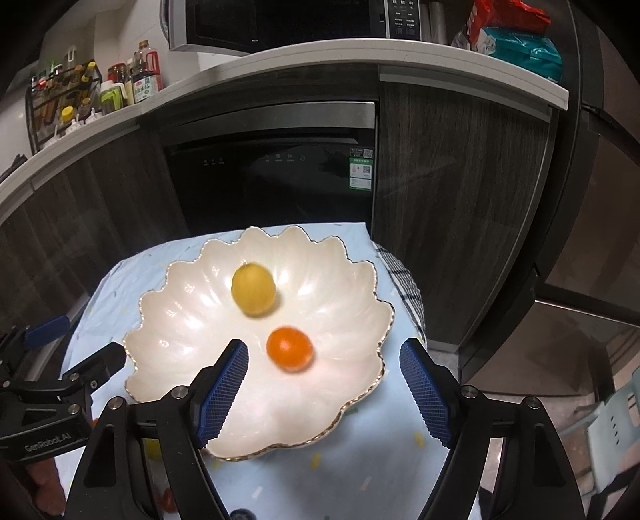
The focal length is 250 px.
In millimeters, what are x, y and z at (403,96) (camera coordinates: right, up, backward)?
(129, 292, -307)

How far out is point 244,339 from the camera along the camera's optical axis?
0.268m

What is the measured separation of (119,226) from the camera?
49.5 cm

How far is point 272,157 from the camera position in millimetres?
465

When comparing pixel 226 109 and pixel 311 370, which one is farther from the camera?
pixel 226 109

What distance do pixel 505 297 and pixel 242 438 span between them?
0.577 meters

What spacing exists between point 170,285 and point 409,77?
1.532 feet

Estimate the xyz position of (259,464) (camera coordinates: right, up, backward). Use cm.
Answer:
(-5.9, -17.1, -16.9)

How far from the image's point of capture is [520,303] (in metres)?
0.382

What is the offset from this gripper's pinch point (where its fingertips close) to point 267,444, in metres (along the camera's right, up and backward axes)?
(-0.043, -0.088, -0.018)

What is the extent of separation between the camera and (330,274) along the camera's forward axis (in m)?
0.293

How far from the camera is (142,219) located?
0.570 m

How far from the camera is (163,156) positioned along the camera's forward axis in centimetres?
54.0

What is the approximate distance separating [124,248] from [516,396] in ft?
4.307

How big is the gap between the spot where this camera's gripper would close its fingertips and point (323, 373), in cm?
11.7

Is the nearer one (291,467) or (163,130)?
(291,467)

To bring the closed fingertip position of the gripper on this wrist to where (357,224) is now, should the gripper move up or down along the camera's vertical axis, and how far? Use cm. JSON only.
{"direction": "up", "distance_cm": 12.7}

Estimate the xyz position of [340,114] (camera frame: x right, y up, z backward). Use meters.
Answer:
(0.029, 0.281, -0.362)

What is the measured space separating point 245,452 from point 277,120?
1.649ft

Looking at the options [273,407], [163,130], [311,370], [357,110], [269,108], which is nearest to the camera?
[273,407]

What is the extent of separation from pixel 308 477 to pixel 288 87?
55.4 centimetres

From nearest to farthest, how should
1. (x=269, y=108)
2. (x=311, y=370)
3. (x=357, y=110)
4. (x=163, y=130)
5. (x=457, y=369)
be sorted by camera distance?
1. (x=311, y=370)
2. (x=357, y=110)
3. (x=269, y=108)
4. (x=163, y=130)
5. (x=457, y=369)

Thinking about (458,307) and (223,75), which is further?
(458,307)

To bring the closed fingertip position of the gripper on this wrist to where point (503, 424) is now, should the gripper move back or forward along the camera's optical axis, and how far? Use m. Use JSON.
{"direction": "back", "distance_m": 0.075}

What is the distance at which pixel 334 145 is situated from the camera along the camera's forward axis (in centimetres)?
40.9

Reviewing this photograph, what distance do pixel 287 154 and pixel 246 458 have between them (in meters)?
0.492

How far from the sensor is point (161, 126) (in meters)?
0.472
